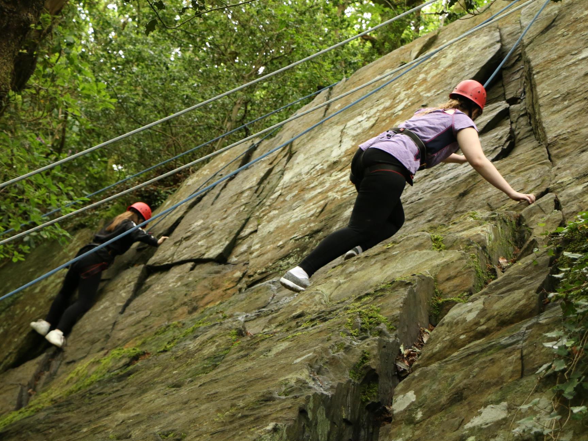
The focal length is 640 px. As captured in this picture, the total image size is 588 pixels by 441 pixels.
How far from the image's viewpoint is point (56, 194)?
10015 millimetres

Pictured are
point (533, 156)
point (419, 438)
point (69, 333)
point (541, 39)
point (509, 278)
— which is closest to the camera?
point (419, 438)

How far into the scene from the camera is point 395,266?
465 centimetres

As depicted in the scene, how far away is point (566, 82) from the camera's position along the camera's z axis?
19.8 feet

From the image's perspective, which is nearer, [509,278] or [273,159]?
[509,278]

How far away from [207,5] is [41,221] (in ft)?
22.1

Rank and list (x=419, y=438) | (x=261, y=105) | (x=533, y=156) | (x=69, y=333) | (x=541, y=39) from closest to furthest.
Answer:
(x=419, y=438) < (x=533, y=156) < (x=541, y=39) < (x=69, y=333) < (x=261, y=105)

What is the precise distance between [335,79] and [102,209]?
248 inches

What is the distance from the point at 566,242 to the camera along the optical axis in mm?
3310

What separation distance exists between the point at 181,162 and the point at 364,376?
11.6 meters

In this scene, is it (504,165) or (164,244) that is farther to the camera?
(164,244)

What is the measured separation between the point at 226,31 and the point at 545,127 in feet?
33.4

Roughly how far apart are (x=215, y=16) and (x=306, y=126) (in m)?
6.00

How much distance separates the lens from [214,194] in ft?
32.2

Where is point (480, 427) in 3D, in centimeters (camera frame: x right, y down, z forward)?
(78, 86, 268)

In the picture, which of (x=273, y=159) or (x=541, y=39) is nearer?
(x=541, y=39)

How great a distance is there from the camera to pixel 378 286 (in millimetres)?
4233

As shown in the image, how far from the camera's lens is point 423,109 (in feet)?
17.6

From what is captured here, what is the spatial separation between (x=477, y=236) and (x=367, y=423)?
1790mm

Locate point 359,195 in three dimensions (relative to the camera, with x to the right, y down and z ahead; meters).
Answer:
(0.51, -0.19, 4.98)

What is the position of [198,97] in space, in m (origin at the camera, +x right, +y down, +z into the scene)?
(-2.09, -2.71, 14.17)

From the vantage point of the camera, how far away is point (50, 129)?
10.00m

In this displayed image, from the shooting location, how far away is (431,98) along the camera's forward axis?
7657mm
